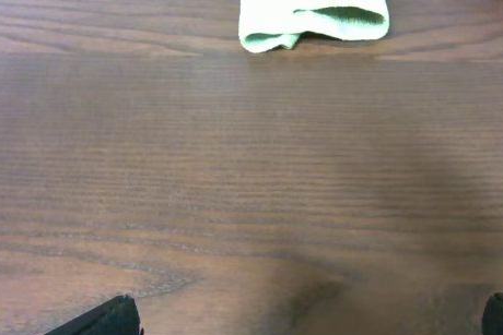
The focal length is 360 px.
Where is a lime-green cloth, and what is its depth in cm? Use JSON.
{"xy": [276, 20], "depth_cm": 27.4}
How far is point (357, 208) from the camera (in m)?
0.213
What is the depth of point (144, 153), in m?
0.233
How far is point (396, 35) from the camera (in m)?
0.293
